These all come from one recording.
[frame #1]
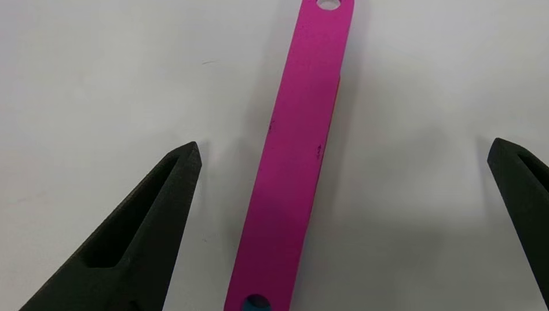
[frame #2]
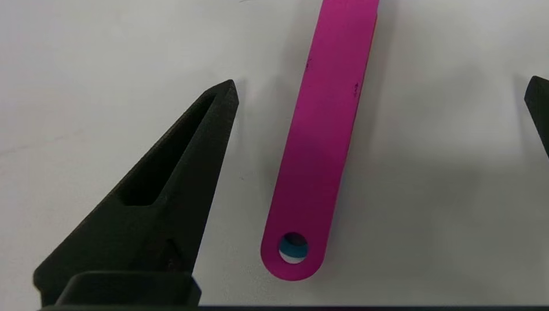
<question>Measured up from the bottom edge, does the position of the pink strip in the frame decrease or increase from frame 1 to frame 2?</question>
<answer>increase</answer>
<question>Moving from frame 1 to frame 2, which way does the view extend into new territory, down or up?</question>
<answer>down</answer>
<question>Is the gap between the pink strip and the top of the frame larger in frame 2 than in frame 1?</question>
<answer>no</answer>
